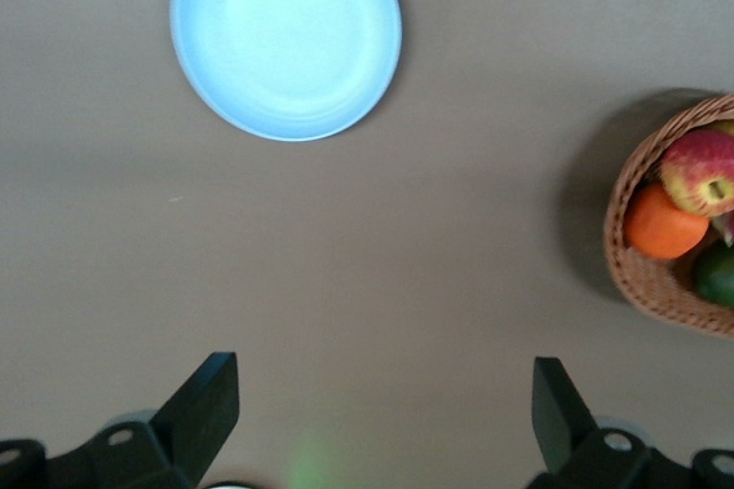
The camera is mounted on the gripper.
If the gripper slid straight sideways into the apple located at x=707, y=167, which side of the apple, as the camera sees it, would take the hit, right or left?
a) right
b) left
b
Suppose a grasp at the current spot misses the orange fruit located at x=659, y=228. Seen from the camera, which side of the orange fruit located at x=659, y=228 did the empty grasp land on, right or left?
a) right
b) left
b
Would pushing the apple toward the gripper mean moving it rightward in the camera's view?
a) no
b) yes
a
